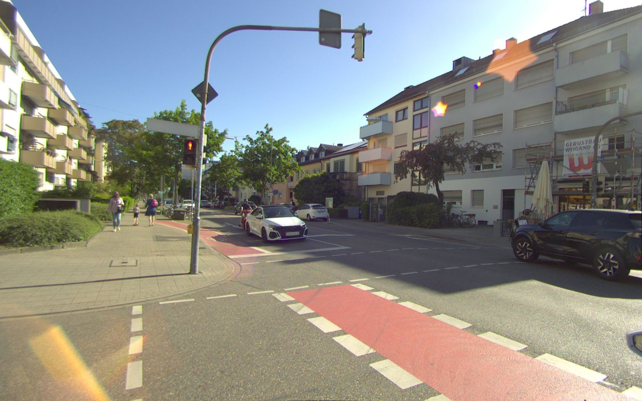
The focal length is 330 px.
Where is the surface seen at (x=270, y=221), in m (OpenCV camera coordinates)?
(-2.14, 0.74, 13.35)

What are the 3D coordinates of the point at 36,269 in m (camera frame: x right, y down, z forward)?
(-5.79, 1.29, 6.64)

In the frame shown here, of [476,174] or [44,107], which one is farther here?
[44,107]

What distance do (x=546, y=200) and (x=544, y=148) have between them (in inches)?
146

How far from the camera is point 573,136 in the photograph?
738 inches

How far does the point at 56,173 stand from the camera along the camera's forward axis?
127 feet

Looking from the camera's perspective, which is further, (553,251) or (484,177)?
(484,177)

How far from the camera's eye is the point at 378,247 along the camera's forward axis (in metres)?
11.1

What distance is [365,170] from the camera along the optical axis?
133 feet

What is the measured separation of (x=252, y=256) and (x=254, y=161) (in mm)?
33980

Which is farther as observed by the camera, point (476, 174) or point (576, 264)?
point (476, 174)

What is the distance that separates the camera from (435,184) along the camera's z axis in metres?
30.6

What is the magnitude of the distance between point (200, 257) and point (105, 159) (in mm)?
74963

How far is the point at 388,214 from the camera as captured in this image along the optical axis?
2536cm

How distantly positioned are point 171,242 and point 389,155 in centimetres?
2911

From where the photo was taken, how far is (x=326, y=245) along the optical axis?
11.6 metres

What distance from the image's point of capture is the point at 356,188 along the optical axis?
42.7m

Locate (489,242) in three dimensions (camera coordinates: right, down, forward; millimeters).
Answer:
(7531, 1723, 14981)

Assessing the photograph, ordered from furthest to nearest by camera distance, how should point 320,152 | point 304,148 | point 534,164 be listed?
point 304,148, point 320,152, point 534,164

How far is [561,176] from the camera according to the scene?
69.7 feet

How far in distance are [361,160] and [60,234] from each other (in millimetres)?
34547

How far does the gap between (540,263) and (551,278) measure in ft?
6.77

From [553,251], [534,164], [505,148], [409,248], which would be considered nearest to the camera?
[553,251]
